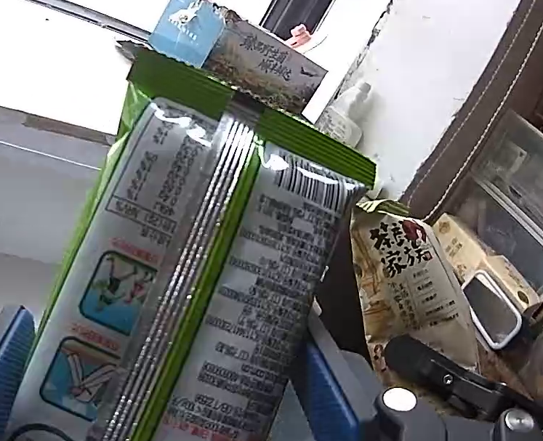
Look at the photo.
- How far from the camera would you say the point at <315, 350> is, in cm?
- 10.3 centimeters
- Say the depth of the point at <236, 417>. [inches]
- 3.7 inches
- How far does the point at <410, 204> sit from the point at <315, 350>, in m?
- 0.824 meters
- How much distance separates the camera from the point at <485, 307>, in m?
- 0.694 meters
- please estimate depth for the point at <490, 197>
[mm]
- 932 millimeters
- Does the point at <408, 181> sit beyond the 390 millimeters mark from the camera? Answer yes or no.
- Yes
